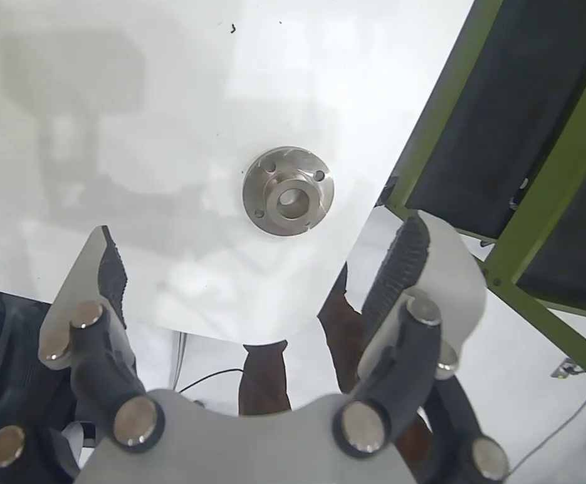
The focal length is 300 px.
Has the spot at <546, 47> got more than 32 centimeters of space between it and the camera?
Yes.
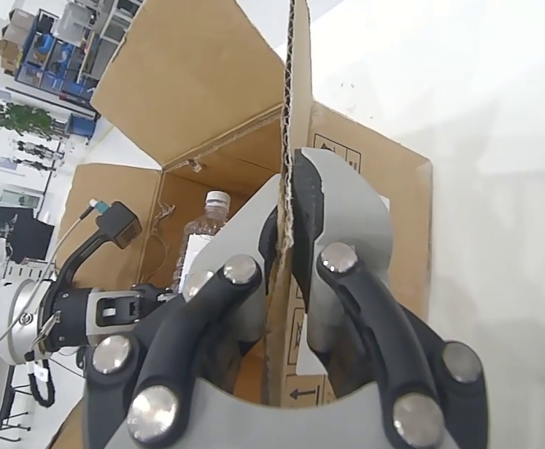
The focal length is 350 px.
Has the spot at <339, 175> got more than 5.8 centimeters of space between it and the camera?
Yes.
